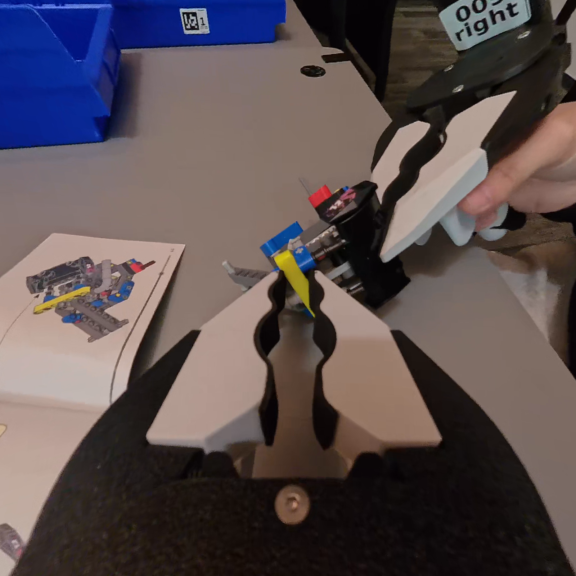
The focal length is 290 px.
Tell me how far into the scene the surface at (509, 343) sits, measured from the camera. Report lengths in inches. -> I'd estimate 7.7 in.
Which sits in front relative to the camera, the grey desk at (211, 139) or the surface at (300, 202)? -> It's the surface at (300, 202).
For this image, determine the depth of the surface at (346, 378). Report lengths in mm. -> Somewhere near 77 mm.
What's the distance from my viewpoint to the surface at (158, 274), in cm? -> Roughly 21.3 cm.
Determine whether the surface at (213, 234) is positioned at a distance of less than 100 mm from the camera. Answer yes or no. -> No.
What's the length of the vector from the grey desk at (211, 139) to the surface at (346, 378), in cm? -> Somewhere around 31.8 cm.
